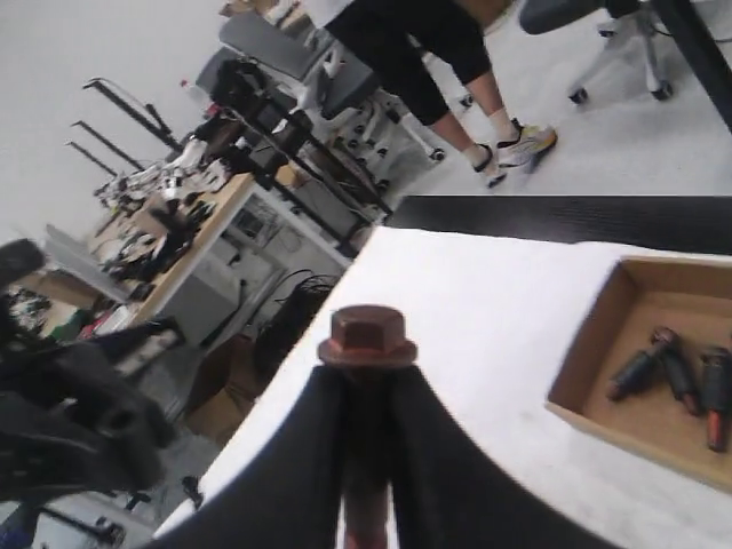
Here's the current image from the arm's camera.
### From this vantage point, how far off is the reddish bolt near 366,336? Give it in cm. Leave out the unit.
10.5

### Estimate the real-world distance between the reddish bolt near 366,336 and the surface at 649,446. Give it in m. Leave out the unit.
0.357

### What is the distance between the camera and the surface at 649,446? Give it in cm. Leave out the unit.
38.2

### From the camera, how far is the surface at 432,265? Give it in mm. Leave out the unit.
777

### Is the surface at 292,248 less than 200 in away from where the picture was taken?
yes

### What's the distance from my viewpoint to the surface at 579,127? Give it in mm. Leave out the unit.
2006

